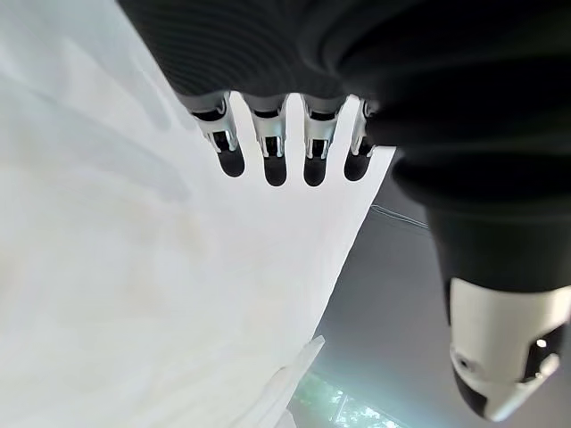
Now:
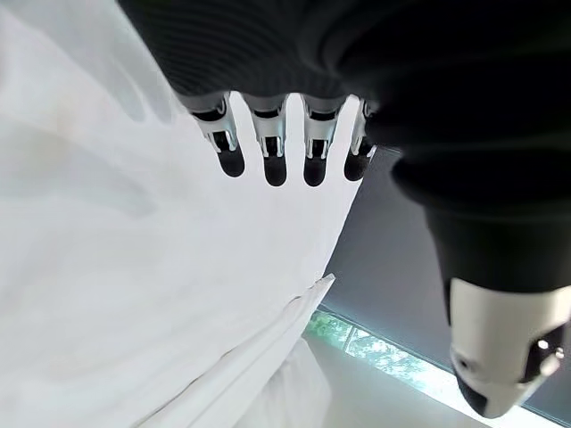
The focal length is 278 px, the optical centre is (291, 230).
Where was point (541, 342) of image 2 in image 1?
on the gripper
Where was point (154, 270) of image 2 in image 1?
[111, 353]
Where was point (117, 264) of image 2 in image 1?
[67, 351]
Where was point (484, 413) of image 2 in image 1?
on the gripper
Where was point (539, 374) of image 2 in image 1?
on the gripper
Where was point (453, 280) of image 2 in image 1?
on the gripper
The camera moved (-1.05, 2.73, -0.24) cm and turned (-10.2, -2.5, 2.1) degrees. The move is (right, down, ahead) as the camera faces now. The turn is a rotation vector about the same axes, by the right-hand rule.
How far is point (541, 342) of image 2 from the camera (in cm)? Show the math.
Match in image 1: it moves with the camera, so can't triangulate
Estimated depth ≈ 6.4 cm
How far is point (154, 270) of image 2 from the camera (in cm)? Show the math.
Match in image 1: (111, 353)
Lens distortion: small
Corrected for the turn = (111, 353) rotated by (10.2, 2.5, -2.1) degrees = (141, 301)
Parallax in y = 301 − 270 = 31 px
Pixels from centre = 301 − 230 = 71 px
Depth = (focal length × move down − pixels from centre × move ahead) / parallax = (278 × 2.73 − 71 × (-0.24)) / 31 = (758.94 − (-17.04)) / 31 = 775.98 / 31 = 25.0 cm
